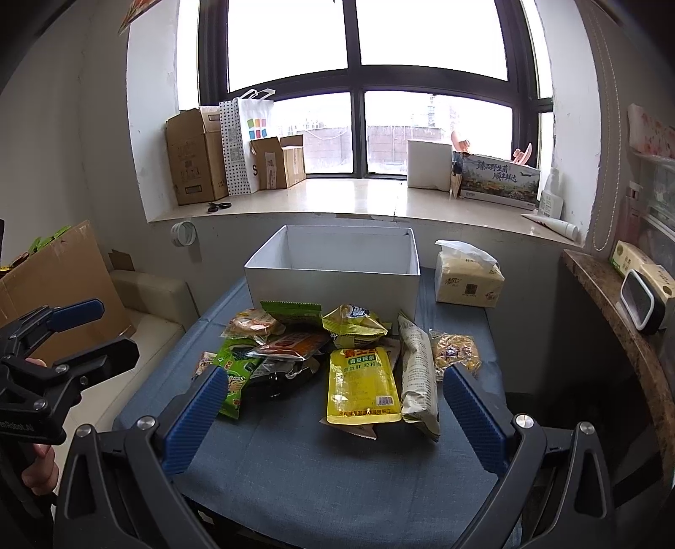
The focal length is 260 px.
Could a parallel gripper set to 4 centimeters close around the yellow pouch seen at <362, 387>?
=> no
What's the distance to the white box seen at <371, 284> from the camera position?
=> 39.6 centimeters
